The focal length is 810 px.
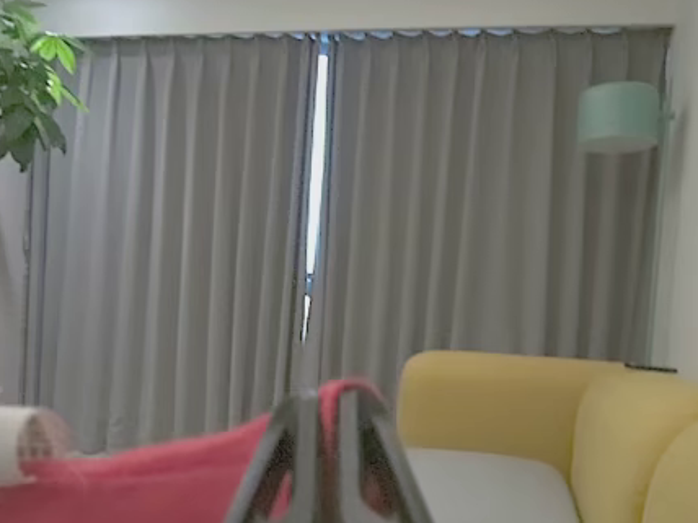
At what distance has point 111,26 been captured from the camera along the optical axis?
12.979 feet

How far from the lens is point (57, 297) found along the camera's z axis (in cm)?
393.5

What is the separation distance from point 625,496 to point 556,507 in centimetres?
40.4

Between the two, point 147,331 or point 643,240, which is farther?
point 147,331

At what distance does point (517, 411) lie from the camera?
2580 millimetres

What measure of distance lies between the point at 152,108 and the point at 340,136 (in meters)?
0.936

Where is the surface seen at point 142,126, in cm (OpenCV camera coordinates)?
(-99.5, -64.4, 391.8)

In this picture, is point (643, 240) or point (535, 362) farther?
point (643, 240)

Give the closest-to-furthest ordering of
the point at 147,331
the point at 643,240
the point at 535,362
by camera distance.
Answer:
1. the point at 535,362
2. the point at 643,240
3. the point at 147,331

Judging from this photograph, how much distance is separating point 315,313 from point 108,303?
1.042 m

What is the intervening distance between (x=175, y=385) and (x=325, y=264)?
3.046 ft

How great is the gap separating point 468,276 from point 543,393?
106.2 centimetres

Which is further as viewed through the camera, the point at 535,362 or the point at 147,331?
the point at 147,331

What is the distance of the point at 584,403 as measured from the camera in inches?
96.00

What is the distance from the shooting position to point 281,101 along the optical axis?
12.422 ft

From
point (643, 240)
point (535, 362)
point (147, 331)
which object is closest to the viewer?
point (535, 362)

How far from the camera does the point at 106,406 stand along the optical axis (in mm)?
3837

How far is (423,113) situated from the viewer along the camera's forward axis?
3651 millimetres

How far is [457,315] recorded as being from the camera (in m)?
3.552

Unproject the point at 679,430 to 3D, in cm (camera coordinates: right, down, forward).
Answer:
(57.2, 29.5, 138.5)

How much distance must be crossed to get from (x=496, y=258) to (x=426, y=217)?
0.357 meters

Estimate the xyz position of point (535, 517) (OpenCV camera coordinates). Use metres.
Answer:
(0.415, 0.570, 1.748)

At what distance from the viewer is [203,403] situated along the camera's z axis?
3746 millimetres
